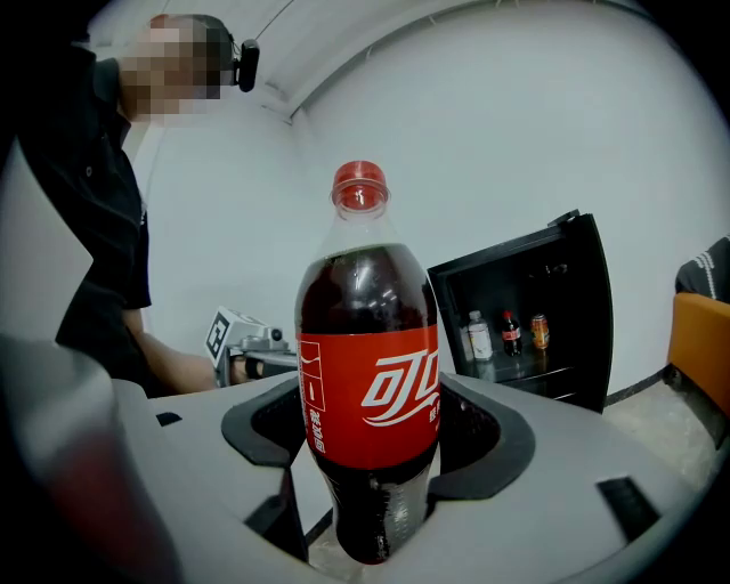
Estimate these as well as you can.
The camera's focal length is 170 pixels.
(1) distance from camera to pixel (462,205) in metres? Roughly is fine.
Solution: 0.68
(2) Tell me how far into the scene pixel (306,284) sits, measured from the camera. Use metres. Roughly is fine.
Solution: 0.09
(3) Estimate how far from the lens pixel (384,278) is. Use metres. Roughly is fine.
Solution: 0.08
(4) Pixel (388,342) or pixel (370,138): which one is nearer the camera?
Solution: pixel (388,342)
